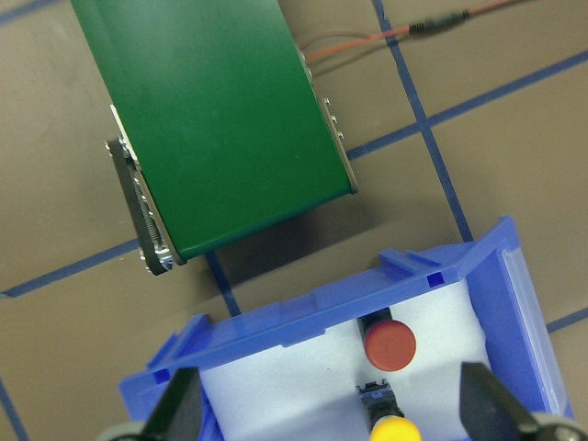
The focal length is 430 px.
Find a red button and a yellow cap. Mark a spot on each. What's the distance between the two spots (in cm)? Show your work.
Red button: at (389, 342), depth ≈ 34.1 cm
Yellow cap: at (390, 427), depth ≈ 33.1 cm
Offset in the image plane ≈ 6.4 cm
Depth offset = 34.1 - 33.1 = 1.0 cm
Total distance = √(offset in the image plane² + depth offset²) = √(6.4² + 1.0²) = 6.5 cm
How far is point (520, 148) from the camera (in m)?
0.418
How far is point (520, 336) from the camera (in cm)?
35.9
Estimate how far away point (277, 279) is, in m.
0.414
